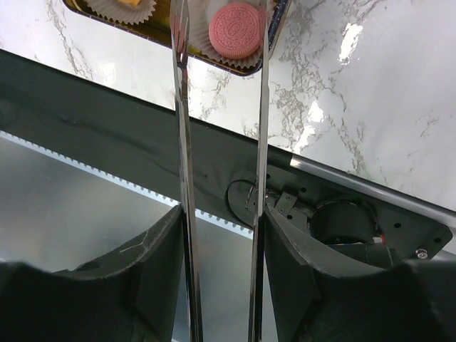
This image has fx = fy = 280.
Compared with the fingertips, the black rail at 107,121 sits off to the side by 5.5 inches to the left.
Lining my fingers up with the pink cookie at 236,30 takes a sideways move of 0.4 inches to the right.
The approach-axis offset between the TCP and the black rail at 107,121 is 7.2 inches.
The along-axis distance from the fingertips to the pink cookie at 236,30 works out to 5.7 inches.
